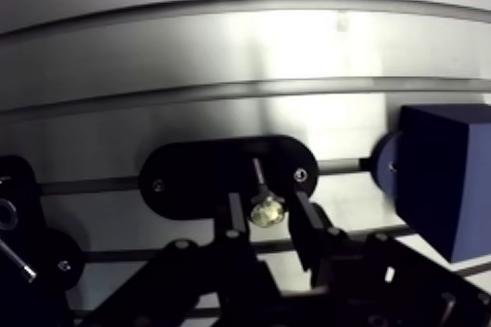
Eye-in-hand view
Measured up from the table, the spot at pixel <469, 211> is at 7cm.
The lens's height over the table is 21cm.
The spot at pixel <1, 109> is 0cm above the table.
